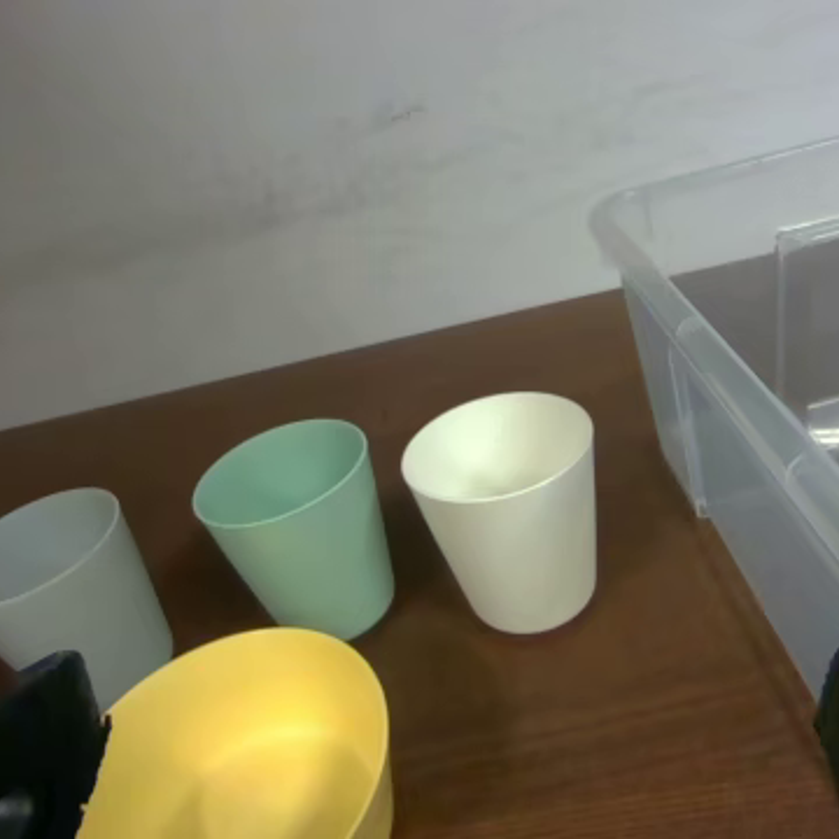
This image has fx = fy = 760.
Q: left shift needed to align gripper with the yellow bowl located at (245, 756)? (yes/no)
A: Yes
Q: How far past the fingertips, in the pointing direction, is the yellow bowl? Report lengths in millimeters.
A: Roughly 137 millimetres
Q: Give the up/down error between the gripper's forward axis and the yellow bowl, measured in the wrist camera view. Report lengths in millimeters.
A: Down 176 millimetres
